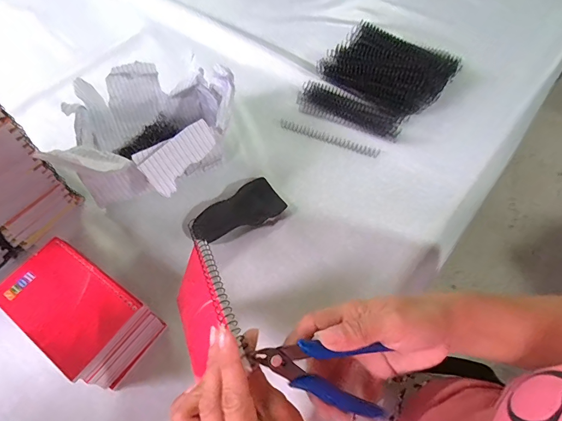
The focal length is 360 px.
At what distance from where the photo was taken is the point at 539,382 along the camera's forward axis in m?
0.28

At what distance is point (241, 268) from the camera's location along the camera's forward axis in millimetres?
425

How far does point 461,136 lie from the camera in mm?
544

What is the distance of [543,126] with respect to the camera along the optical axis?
1.43 metres

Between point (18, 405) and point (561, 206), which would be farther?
point (561, 206)

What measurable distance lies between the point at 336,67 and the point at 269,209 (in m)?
0.28

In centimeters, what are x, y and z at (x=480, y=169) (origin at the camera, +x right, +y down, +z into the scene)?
(26.5, -5.5, 49.4)

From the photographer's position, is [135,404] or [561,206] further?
[561,206]

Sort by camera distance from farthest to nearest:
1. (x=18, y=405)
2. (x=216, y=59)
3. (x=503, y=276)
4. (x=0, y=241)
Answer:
1. (x=503, y=276)
2. (x=216, y=59)
3. (x=0, y=241)
4. (x=18, y=405)

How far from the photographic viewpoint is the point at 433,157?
1.674 feet

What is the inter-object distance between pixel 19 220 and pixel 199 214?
21.4cm

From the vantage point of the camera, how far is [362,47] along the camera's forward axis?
1.897 feet

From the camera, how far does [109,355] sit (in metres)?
0.33

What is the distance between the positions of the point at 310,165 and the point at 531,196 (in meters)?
1.24

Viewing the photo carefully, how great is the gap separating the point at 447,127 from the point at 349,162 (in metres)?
0.17

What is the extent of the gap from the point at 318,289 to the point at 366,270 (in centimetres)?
6.2

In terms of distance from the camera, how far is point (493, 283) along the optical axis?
1.26 meters

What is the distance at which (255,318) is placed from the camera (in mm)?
395

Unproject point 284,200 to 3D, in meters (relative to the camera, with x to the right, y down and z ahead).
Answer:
(0.004, -0.013, 0.477)

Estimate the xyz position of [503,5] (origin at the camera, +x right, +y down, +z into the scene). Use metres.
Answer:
(0.490, -0.453, 0.820)

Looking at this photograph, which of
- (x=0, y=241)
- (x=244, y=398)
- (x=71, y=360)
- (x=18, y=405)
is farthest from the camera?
(x=0, y=241)

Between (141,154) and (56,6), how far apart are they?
23.54 inches
